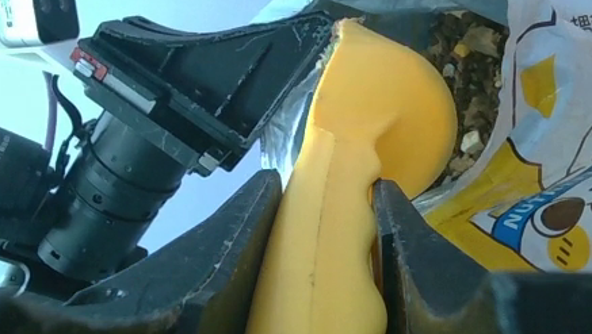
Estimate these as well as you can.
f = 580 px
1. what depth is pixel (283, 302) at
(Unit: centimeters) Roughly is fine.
10 cm
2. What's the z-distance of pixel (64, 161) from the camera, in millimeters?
357 mm
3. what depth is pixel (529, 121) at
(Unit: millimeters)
195 mm
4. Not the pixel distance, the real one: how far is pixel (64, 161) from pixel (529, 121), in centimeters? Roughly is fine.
27 cm
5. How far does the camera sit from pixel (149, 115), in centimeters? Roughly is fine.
31 cm
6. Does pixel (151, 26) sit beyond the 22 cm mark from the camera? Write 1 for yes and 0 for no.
1
